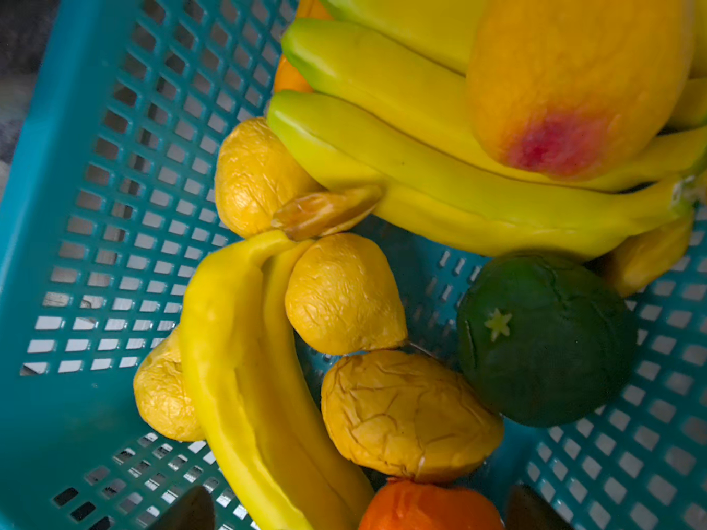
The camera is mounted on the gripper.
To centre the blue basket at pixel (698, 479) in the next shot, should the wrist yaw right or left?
Right.
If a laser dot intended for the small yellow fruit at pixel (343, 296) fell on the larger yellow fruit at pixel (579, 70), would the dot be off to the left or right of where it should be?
Right.
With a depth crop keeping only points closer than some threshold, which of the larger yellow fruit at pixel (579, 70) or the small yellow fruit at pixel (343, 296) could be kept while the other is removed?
The larger yellow fruit.
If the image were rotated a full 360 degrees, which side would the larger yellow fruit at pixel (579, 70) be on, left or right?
Right.
